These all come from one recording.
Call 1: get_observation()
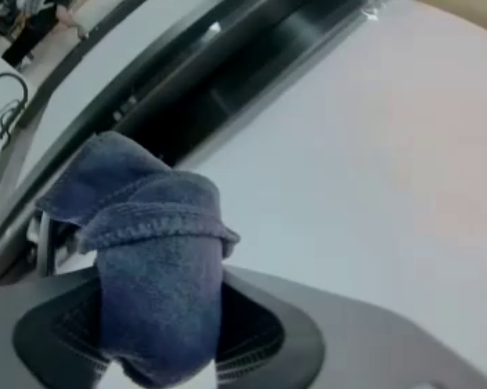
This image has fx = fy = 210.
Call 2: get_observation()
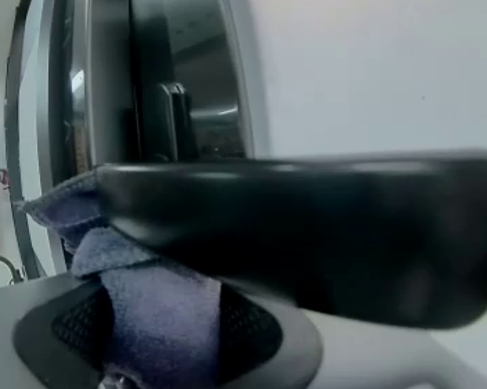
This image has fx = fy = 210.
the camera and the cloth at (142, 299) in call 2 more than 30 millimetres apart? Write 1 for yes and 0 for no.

1

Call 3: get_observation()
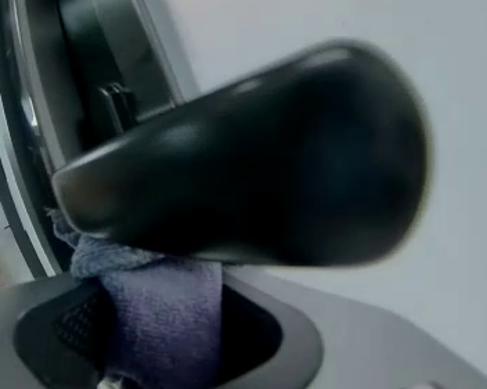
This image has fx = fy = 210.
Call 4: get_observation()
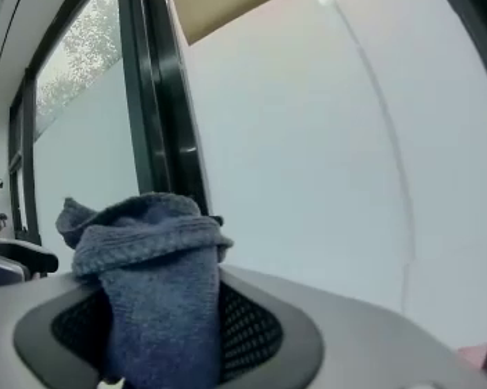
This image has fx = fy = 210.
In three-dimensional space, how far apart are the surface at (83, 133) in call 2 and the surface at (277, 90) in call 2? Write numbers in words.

one hundred eleven millimetres

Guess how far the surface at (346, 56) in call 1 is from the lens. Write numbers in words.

one hundred seventy-five millimetres

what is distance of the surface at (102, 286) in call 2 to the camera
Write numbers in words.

sixty-five millimetres

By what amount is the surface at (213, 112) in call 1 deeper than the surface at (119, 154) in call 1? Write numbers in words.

one hundred five millimetres

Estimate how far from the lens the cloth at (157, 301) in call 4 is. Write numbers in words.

sixty-seven millimetres

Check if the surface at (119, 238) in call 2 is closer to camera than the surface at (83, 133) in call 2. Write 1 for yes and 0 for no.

1

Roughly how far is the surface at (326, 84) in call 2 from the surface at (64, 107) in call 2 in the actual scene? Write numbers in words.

one hundred sixty-three millimetres

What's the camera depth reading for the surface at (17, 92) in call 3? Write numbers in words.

eighty-two millimetres

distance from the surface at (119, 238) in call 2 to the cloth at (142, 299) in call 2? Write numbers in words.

twenty-six millimetres

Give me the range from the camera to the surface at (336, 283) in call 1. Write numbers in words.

one hundred twenty-two millimetres

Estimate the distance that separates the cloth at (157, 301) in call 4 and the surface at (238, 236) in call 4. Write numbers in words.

four hundred forty-seven millimetres

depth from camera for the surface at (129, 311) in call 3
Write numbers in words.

seventy-three millimetres

